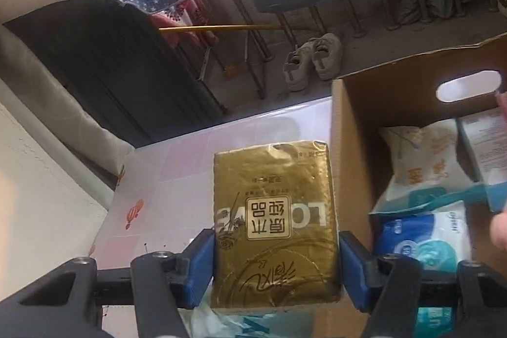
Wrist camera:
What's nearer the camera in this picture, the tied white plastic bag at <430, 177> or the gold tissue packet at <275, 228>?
The gold tissue packet, it seems.

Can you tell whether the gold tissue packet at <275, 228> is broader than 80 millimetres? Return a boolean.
False

